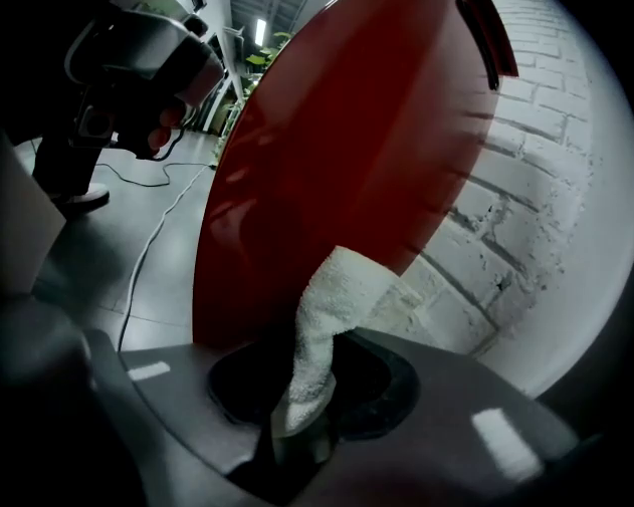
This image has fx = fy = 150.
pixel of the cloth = <334, 294>
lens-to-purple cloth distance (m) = Not in the image
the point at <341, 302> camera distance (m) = 0.09
